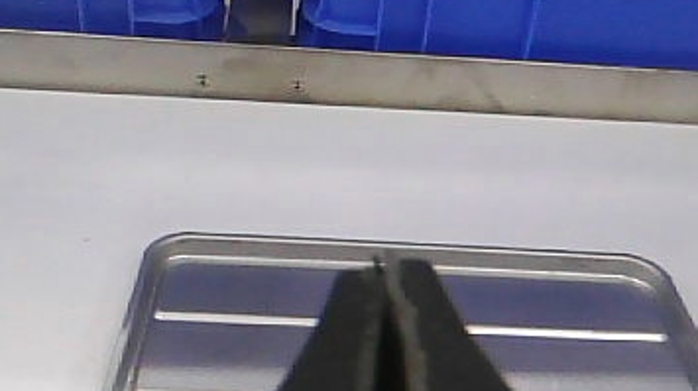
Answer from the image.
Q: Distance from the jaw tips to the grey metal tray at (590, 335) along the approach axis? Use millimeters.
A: 252
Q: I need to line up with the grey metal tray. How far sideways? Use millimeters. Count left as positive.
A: -90
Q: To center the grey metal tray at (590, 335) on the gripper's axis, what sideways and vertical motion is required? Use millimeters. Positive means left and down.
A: -90, 178
